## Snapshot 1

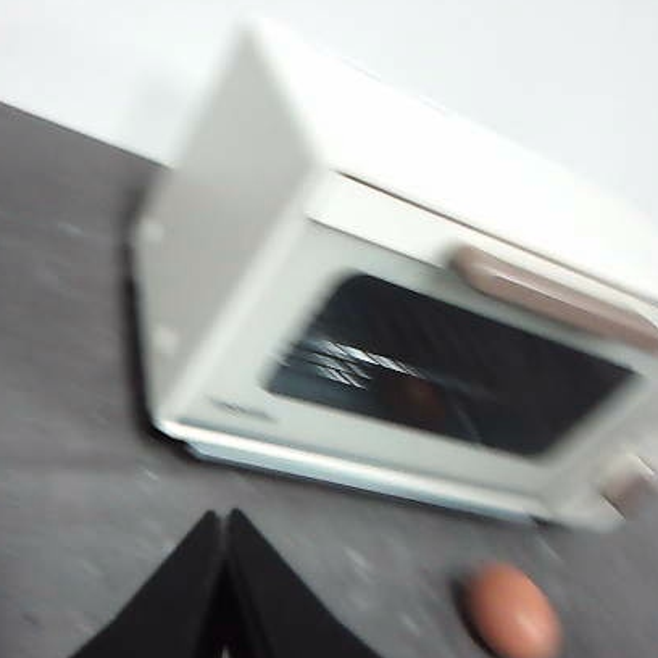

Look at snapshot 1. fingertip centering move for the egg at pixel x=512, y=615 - right by 165 millimetres and down by 220 millimetres
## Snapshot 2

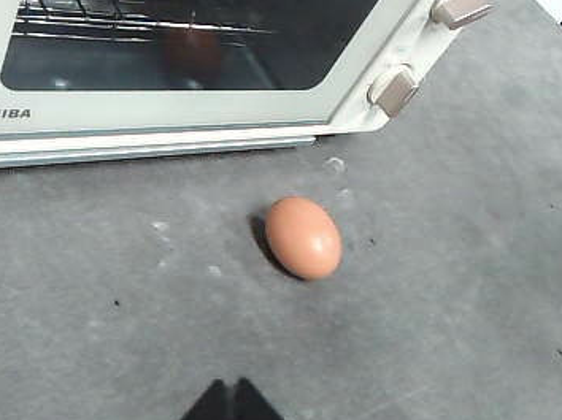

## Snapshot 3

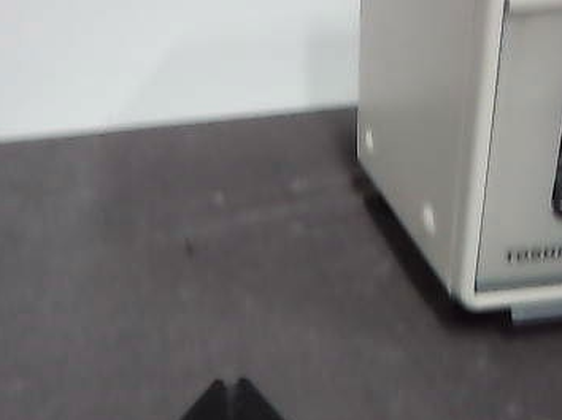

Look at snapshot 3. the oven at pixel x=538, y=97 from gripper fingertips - 246 millimetres
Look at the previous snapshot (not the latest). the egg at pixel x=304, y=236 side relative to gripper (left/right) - right
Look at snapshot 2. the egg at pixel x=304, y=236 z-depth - 460 millimetres
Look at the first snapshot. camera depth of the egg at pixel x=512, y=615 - 426 millimetres
